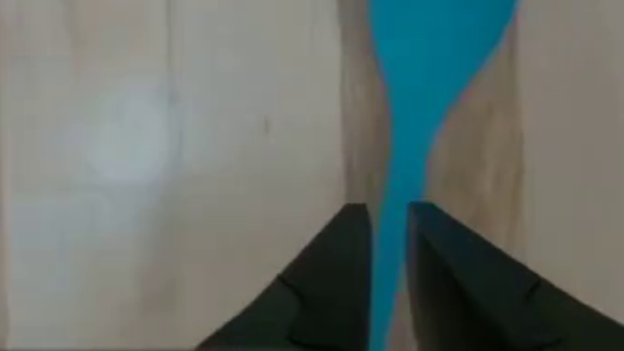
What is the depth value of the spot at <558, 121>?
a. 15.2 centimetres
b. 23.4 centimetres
a.
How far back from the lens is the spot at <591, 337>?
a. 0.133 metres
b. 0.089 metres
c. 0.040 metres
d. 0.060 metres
d.
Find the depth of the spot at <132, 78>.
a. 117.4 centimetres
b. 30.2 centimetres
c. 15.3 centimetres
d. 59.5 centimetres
c.
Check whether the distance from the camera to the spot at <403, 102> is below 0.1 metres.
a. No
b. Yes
a.
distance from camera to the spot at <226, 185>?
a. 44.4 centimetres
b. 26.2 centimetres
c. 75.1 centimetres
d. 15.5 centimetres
d.
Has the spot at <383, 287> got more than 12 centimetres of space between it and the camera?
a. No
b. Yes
b.
